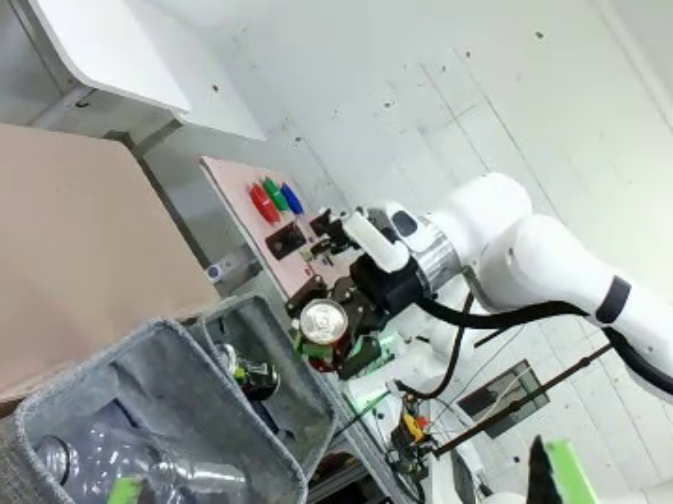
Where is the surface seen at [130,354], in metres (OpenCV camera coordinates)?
(-0.197, 0.097, 0.626)

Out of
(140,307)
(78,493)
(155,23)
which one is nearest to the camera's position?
(78,493)

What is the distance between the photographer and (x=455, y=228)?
78.7cm

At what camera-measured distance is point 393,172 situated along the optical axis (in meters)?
3.73

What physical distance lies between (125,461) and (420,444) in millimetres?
1747

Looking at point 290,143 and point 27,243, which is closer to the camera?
point 27,243

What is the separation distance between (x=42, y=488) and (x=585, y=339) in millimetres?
3583

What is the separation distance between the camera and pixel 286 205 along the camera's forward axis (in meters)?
2.50

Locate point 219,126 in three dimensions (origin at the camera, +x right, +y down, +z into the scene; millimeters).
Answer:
(-400, -432, 2294)

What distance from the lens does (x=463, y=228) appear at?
30.95 inches

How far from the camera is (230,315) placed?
3.161 ft

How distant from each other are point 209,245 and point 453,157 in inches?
55.38

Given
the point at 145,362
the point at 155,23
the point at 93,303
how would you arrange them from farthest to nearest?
the point at 155,23
the point at 93,303
the point at 145,362

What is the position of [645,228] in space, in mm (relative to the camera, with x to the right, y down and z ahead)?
(1693, -146, 3477)

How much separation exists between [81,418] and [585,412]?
3701 millimetres

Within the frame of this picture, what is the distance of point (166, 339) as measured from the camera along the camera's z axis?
24.49 inches

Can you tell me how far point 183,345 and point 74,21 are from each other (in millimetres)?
854

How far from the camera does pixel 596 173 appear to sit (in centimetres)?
351.6

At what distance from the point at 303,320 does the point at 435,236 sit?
0.18 m

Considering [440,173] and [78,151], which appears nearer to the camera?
[78,151]

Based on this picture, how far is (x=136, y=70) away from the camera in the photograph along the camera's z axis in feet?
4.56

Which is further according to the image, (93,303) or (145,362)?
(93,303)

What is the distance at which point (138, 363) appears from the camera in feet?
2.07
